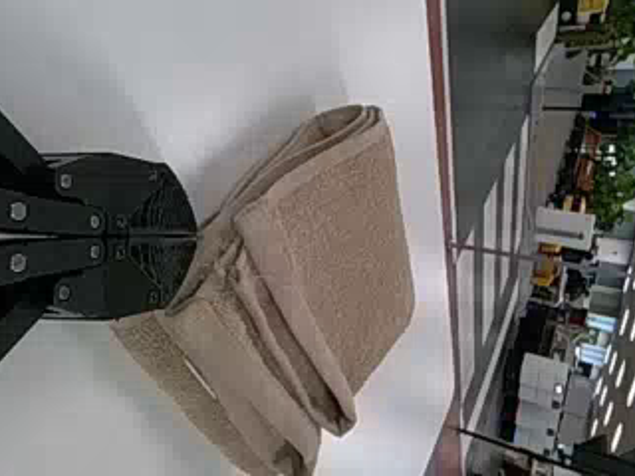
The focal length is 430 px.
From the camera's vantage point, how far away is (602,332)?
10.373 m

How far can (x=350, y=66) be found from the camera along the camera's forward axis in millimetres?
347

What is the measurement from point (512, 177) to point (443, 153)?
295.2 cm

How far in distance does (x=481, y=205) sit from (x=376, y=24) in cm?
433.5

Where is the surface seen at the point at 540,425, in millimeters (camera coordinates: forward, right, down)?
(7502, 4027, 3382)

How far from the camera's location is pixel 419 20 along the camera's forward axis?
428 millimetres

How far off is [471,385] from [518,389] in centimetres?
311.6

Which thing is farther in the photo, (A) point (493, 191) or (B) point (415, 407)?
(A) point (493, 191)

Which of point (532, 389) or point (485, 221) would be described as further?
point (532, 389)

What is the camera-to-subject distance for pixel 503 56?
4222 mm

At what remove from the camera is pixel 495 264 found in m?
5.395

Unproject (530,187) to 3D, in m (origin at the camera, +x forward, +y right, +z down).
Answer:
(6.872, 3.515, -0.835)

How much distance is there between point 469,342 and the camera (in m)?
4.809

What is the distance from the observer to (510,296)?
6.987 m

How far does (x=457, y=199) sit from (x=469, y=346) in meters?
2.070

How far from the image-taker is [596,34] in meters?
6.958

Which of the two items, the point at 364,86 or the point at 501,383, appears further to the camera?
the point at 501,383

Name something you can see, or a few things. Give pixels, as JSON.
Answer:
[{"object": "towel", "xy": [340, 244]}]
